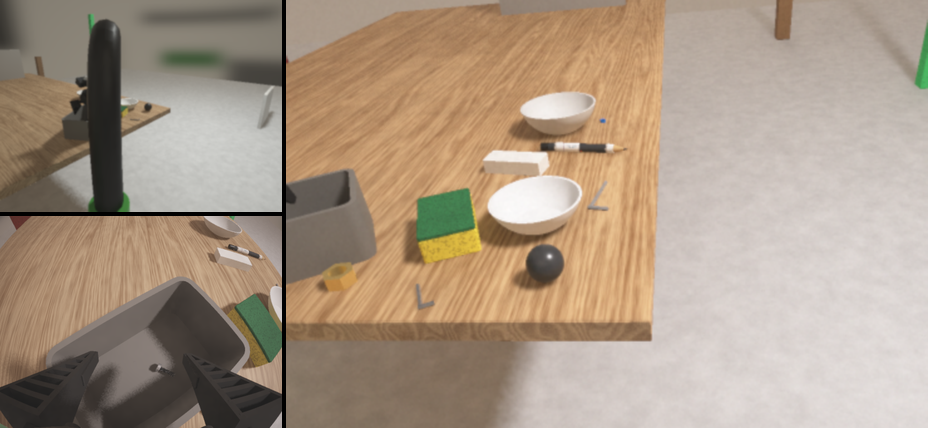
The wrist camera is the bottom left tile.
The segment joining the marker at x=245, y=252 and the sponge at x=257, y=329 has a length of 28.8 cm.
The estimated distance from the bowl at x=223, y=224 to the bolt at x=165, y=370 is 51.9 cm.
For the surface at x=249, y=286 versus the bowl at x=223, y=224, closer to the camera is the surface at x=249, y=286.
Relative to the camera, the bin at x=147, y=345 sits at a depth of 20.0 cm.
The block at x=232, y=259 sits 26.6 cm from the camera.
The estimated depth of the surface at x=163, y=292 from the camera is 15.6 cm.
